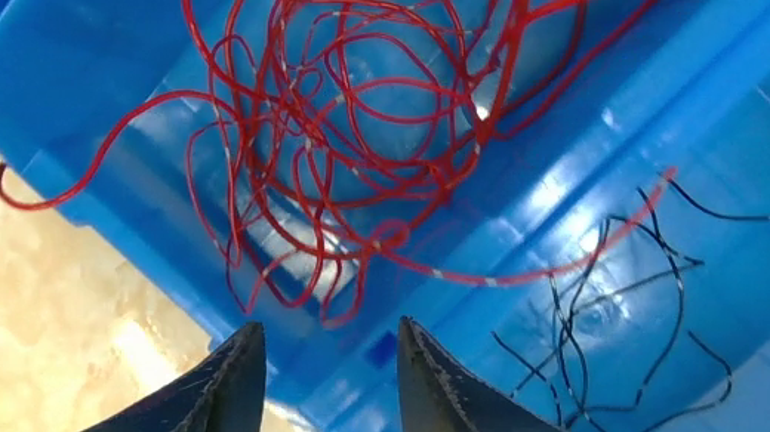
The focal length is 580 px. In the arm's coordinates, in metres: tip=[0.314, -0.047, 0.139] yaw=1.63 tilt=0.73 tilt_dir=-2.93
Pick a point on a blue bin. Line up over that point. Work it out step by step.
Blue bin: pixel (28, 3)
Where the gripper would land: (368, 261)
Offset right in the picture ≈ -0.085 m
Offset up in the picture ≈ 0.085 m
Picture right, in the arm's axes = (cos(yaw), sin(yaw)) = (cos(1.63), sin(1.63)) = (-0.059, 0.998)
Picture up, in the arm's axes = (-sin(yaw), cos(yaw)) = (-0.998, -0.059)
Move = offset right * picture right + offset up * picture up = -0.085 * (-0.059, 0.998) + 0.085 * (-0.998, -0.059) = (-0.080, -0.090) m
Target = tip + move = (0.314, -0.047) + (-0.080, -0.090) = (0.234, -0.137) m
Length of the move = sqrt((-0.080)^2 + (-0.090)^2) = 0.120 m
Lined up before the move (within 0.02 m)? 0.120 >= 0.02, so no
